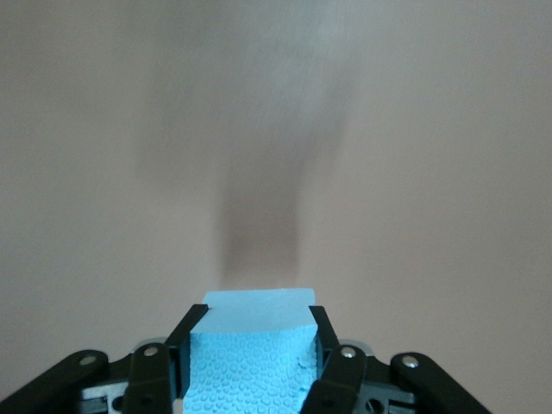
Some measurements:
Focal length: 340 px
<question>Find the depth of the light blue block at pixel 254,346. In cm, please.</question>
<answer>13.1 cm</answer>
<question>How far apart, point to point, are the light blue block at pixel 254,346 and the surface at 247,196? In cm, please.</question>
<answer>14.1 cm</answer>
<question>Could you check which is nearer to the camera, the surface at 3,230 or the surface at 526,151?</question>
<answer>the surface at 3,230</answer>
<question>If I'm looking through this camera, how far away is the surface at 248,184? In cm, please.</question>
<answer>25.5 cm</answer>
<question>How much distance separates the camera from the surface at 149,386? In cm, please.</question>
<answer>8.9 cm</answer>
<question>The surface at 110,218 is how far from the camera? In cm, please.</question>
<answer>24.5 cm</answer>
